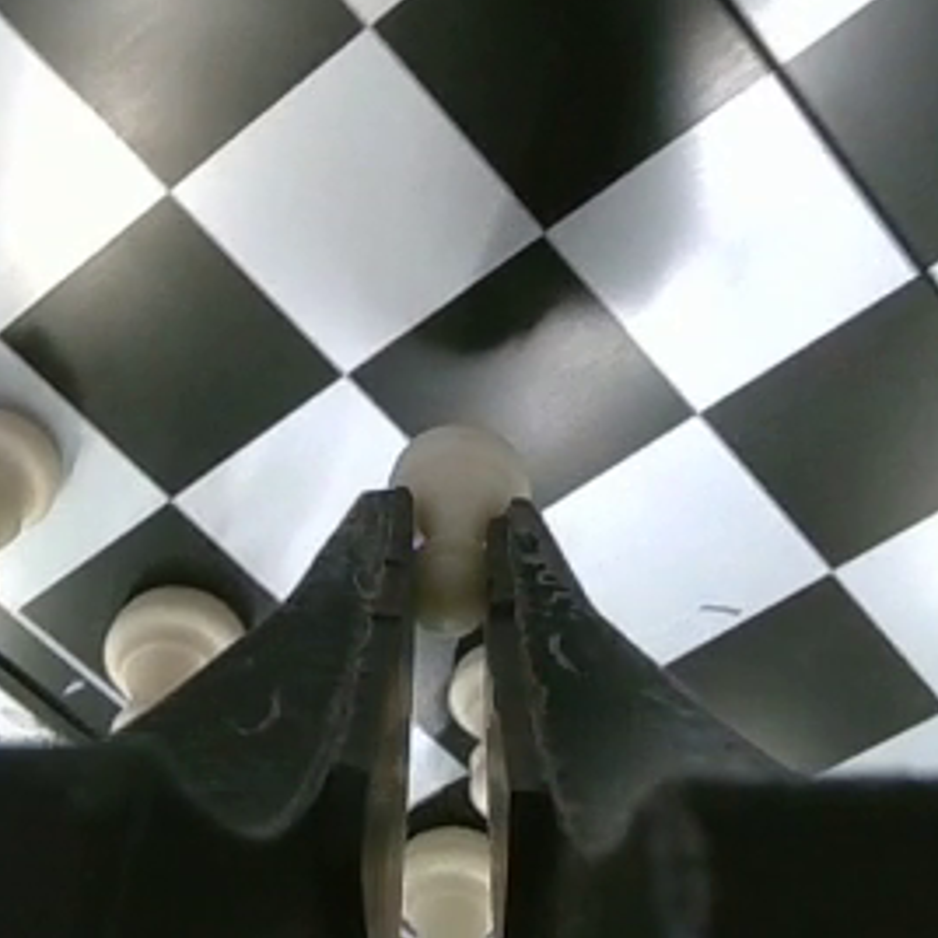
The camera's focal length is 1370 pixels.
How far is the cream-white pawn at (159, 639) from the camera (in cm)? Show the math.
True size ≈ 1.7 cm
Edges: (113, 677), (212, 598)
Size in the image = √((212 - 113)² + (677 - 598)²) = 127 px
Depth = focal length · true size / size in the image = 1370 · 1.7 / 127 = 18.3 cm
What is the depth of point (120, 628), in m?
0.187
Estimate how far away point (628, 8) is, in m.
0.148
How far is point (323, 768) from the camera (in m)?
0.078
